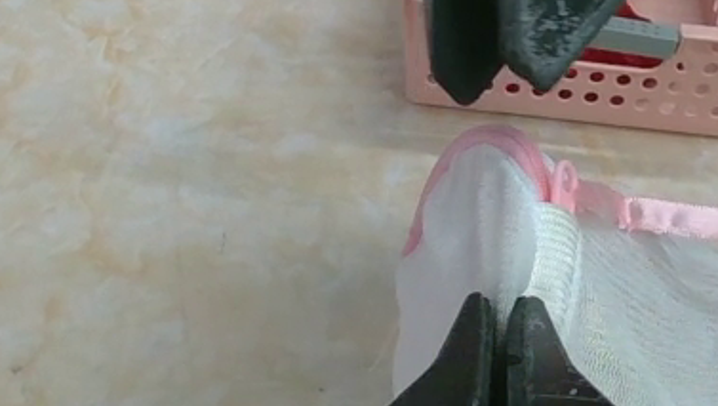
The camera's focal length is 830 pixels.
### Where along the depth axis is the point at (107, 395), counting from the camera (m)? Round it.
The point at (107, 395) lies at roughly 0.36 meters from the camera.

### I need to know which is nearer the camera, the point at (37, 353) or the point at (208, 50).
Of the point at (37, 353) and the point at (208, 50), the shallower in depth is the point at (37, 353).

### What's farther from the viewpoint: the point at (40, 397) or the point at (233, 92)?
Comparing the point at (233, 92) and the point at (40, 397), the more distant object is the point at (233, 92).

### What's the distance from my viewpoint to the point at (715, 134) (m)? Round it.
The point at (715, 134) is at a depth of 0.45 meters.

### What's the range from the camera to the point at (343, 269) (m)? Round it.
The camera sees the point at (343, 269) at a depth of 0.40 meters.

